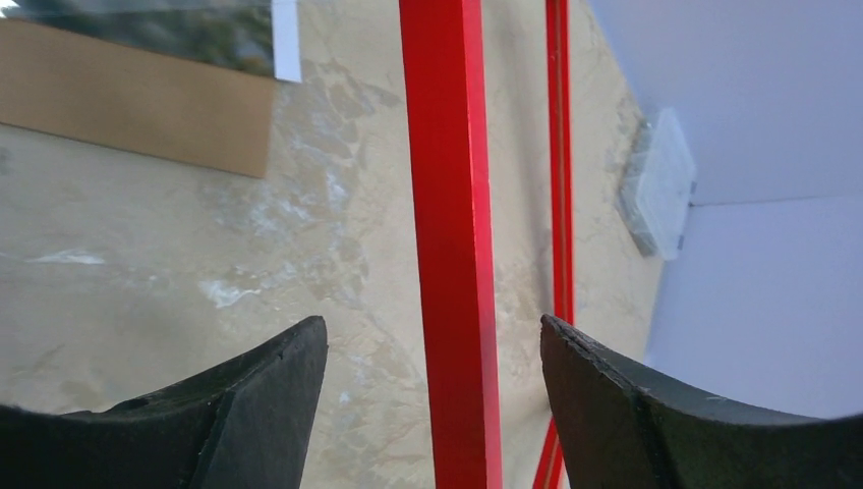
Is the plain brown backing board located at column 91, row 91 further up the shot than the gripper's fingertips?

Yes.

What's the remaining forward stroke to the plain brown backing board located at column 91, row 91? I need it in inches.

4.7 inches ahead.

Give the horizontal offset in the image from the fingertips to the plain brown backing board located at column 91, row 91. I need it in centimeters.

Just about 16.8 centimeters left.

